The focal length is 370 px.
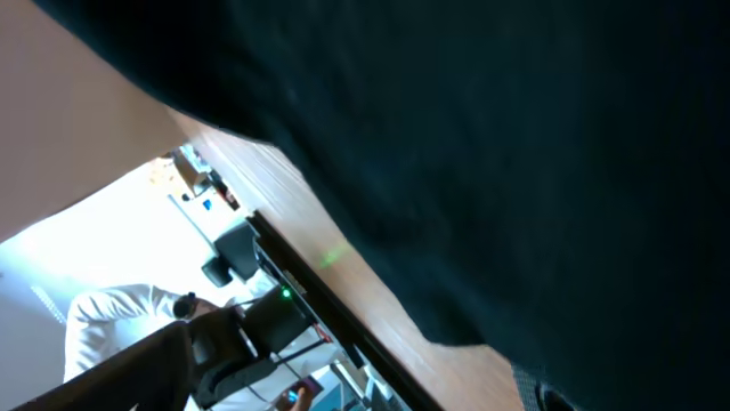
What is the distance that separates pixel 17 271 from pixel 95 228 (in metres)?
0.53

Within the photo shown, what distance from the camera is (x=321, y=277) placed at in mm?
396

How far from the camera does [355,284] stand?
0.26 metres

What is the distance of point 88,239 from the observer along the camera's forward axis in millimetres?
2294

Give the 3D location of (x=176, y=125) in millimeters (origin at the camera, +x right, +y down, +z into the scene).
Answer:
(-393, -168, 781)

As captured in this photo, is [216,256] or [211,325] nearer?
[211,325]

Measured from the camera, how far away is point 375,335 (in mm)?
332

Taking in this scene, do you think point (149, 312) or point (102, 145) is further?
point (149, 312)

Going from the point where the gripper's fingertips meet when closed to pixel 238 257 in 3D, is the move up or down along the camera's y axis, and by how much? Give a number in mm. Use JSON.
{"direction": "down", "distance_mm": 329}

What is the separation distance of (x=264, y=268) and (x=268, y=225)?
5.7 cm

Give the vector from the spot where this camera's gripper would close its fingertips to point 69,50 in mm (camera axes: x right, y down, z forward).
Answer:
(-501, -298, 533)

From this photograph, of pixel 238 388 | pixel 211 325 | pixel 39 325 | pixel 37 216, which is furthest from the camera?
pixel 39 325

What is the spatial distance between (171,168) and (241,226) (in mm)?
597

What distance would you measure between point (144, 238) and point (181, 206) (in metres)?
0.42

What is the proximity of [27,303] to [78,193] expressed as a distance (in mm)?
2354

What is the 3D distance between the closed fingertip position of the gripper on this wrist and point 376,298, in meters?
0.14

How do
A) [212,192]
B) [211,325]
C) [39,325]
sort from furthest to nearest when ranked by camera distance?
[39,325] → [212,192] → [211,325]

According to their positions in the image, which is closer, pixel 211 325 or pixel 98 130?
pixel 211 325

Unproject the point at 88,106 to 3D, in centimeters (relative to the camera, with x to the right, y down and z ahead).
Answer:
(-50.9, -18.2, 68.2)

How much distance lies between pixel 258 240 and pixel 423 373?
0.28 m

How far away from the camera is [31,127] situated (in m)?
0.65

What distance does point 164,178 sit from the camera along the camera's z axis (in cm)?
206.9

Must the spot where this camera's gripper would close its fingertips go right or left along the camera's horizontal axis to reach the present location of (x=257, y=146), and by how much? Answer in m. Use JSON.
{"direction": "left", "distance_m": 0.066}

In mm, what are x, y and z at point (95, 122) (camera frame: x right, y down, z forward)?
(-508, -156, 700)

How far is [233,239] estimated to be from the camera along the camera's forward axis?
7.992 ft

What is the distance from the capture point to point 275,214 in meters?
0.38

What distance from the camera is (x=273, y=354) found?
1.263 feet
